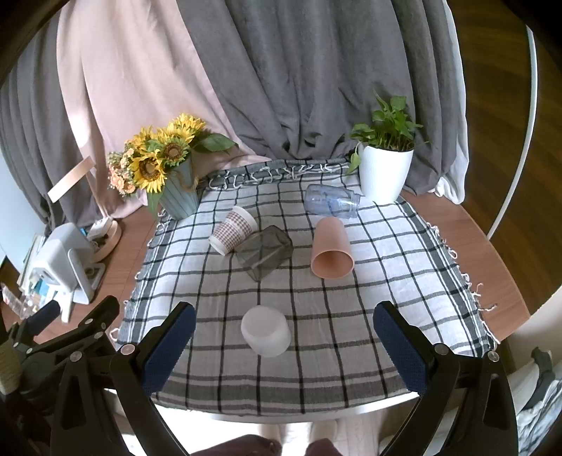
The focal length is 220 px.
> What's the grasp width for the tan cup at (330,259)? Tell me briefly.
2.5 in
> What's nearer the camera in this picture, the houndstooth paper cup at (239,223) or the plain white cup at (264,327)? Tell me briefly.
The plain white cup is closest.
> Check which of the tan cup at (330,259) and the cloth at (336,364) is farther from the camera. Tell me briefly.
It's the tan cup.
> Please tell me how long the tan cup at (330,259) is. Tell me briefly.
4.7 in, roughly.
